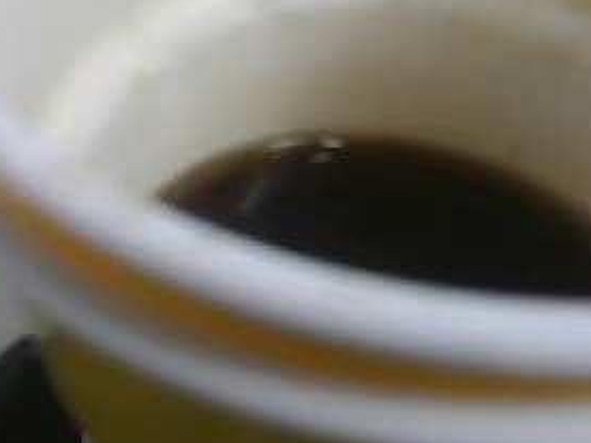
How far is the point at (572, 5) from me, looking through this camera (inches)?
4.1
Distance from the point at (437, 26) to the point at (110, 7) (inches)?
1.4
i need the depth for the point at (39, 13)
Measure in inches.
3.4
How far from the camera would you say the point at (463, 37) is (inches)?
4.3
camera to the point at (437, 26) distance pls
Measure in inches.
4.3
